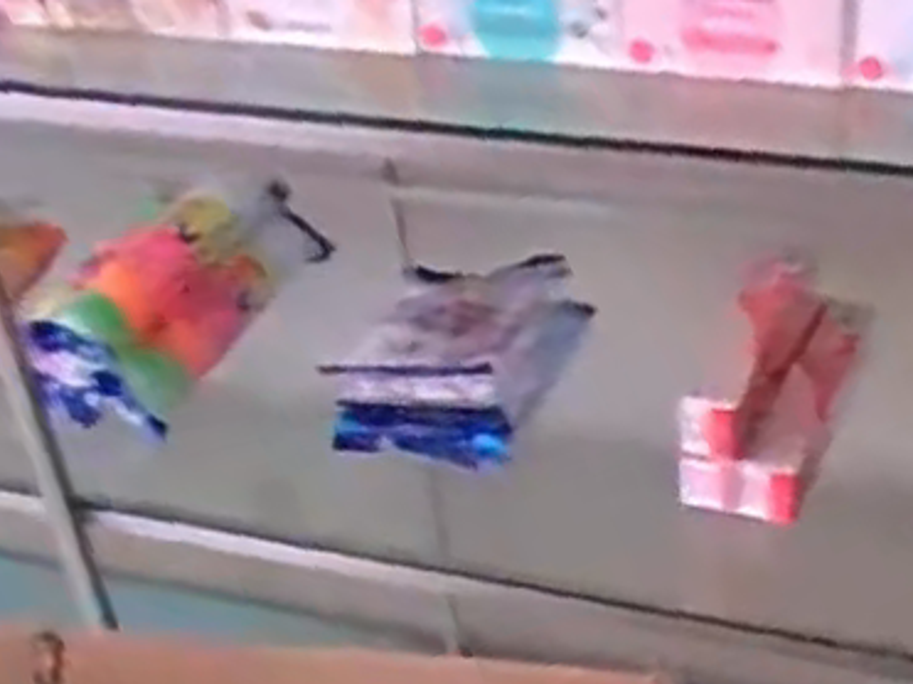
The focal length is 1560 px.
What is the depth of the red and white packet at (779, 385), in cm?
78.7
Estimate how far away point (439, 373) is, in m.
0.802
